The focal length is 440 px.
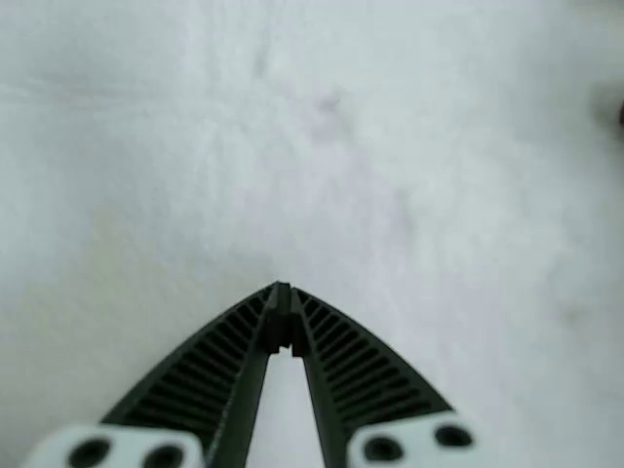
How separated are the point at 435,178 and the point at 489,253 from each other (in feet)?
0.100

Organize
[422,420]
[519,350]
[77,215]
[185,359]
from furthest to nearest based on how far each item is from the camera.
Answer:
[77,215], [519,350], [185,359], [422,420]

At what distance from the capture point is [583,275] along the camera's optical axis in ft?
0.463

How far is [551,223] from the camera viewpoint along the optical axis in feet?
0.474

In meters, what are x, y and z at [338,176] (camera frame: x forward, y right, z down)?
(0.154, 0.009, -0.020)

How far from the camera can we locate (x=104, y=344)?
15.4 centimetres

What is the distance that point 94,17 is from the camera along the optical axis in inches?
6.86

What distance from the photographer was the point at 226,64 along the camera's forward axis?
0.542ft

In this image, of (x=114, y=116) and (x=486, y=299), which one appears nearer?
(x=486, y=299)

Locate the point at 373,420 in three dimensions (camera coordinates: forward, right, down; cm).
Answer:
(8.2, 1.1, 3.5)

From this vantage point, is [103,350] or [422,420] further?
[103,350]

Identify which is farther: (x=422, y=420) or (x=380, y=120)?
(x=380, y=120)

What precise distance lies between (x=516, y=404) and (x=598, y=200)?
0.232 ft

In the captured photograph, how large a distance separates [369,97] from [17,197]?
136 mm

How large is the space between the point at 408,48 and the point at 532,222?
0.075 meters

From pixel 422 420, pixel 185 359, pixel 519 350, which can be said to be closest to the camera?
pixel 422 420

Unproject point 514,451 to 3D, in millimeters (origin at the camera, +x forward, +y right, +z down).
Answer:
(136, 62, 67)

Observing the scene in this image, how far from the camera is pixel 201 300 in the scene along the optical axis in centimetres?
15.3

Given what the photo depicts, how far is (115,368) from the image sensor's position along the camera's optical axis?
0.501ft

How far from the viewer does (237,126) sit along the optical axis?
0.529 ft

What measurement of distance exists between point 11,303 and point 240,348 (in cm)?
10.8

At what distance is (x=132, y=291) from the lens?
0.512 feet
